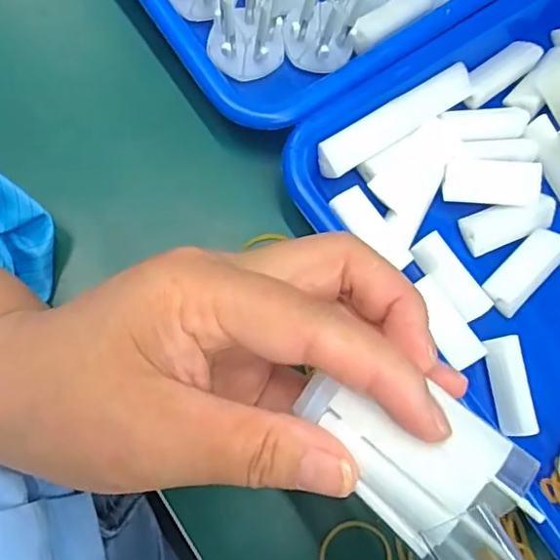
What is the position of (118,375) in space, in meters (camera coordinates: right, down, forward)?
(-0.043, 0.025, 0.157)

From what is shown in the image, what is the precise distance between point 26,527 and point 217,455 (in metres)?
0.092

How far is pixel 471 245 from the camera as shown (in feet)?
0.962

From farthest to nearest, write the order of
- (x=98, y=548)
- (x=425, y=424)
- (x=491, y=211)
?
(x=491, y=211)
(x=98, y=548)
(x=425, y=424)

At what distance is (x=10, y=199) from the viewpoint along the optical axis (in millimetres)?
255

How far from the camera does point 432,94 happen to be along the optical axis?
29.9 cm

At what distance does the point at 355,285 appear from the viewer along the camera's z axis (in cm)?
18.4

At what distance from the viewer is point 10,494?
0.203 metres

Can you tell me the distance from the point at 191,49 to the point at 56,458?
0.675 ft

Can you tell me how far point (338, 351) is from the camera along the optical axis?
0.153 metres

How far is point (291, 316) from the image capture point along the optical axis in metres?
0.155

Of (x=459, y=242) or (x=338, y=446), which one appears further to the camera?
(x=459, y=242)

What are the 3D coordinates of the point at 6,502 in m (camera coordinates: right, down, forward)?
(-0.093, 0.076, 0.201)

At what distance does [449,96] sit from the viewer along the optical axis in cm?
30.3

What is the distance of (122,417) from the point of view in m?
0.153

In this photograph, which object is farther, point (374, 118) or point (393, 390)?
point (374, 118)

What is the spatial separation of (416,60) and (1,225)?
21.1 cm

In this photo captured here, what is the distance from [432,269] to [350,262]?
0.110m

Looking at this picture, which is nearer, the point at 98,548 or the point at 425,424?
the point at 425,424

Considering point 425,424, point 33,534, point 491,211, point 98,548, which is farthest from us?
point 491,211

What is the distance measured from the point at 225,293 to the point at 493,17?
0.782 feet

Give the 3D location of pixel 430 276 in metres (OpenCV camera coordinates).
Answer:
(0.072, -0.002, 0.282)

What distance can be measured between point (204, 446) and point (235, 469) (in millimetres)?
12
